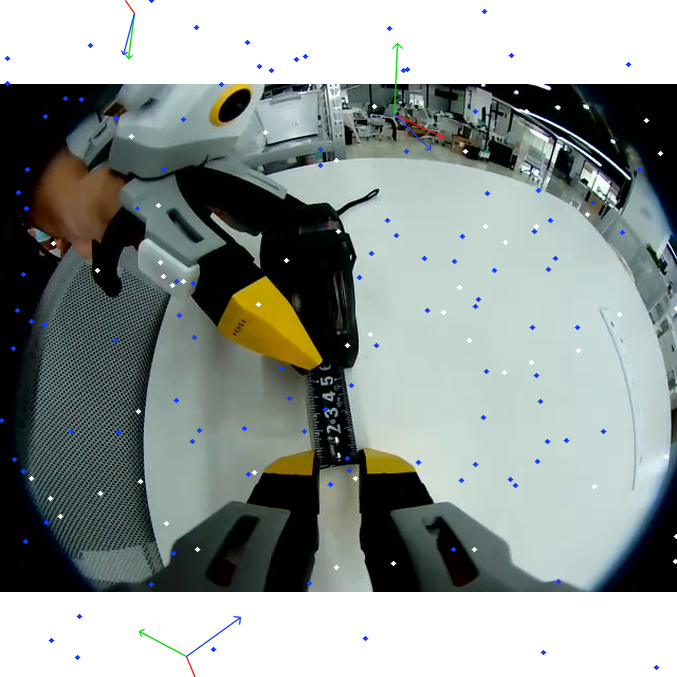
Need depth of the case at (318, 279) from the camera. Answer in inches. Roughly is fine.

Around 4 in.

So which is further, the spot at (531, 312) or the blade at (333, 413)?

The spot at (531, 312).

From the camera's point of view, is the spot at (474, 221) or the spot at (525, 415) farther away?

The spot at (474, 221).

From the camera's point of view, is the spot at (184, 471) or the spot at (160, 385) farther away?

The spot at (160, 385).

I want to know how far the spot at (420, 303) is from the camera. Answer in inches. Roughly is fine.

Around 7 in.

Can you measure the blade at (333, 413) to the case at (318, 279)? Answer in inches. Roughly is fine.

Around 3 in.

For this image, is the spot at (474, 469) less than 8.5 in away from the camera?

Yes.

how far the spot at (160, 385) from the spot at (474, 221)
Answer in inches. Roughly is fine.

Around 16 in.

